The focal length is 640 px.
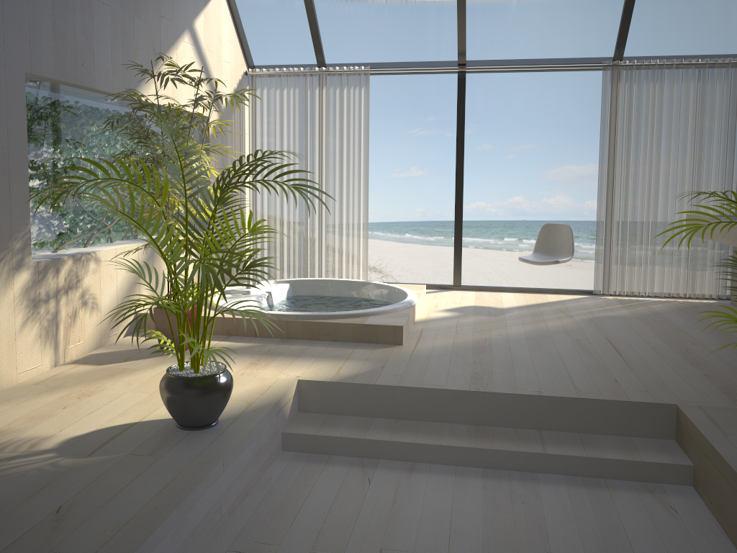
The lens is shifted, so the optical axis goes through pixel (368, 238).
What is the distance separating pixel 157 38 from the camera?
4511 mm

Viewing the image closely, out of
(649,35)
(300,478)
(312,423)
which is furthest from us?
(649,35)

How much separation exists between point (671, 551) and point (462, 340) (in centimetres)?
201

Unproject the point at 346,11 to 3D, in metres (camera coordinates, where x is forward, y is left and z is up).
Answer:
(15.66, 0.54, 5.56)

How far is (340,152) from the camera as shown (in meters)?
6.11

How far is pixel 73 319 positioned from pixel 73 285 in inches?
7.7

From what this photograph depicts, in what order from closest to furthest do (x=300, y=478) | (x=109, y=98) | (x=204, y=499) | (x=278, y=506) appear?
(x=204, y=499) < (x=278, y=506) < (x=300, y=478) < (x=109, y=98)

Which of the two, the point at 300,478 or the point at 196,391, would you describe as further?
the point at 300,478

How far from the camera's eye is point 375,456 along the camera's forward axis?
2.97 metres

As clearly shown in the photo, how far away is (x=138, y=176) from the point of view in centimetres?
245

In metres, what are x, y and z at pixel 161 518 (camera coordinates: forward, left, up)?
(1.92, 0.62, -0.85)

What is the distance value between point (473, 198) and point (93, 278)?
13.1 m

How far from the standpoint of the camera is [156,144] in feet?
8.48

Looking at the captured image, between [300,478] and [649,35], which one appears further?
[649,35]

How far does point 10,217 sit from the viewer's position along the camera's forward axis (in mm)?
3141

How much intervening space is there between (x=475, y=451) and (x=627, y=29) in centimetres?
413

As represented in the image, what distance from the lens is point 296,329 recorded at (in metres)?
4.12

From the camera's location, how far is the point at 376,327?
4027 millimetres

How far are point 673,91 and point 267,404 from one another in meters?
4.50

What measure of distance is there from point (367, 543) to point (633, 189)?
4397 mm

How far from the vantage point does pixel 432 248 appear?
16.3 m

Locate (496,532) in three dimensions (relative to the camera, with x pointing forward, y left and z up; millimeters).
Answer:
(2352, -472, -1086)

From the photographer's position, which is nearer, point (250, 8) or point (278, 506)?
point (278, 506)
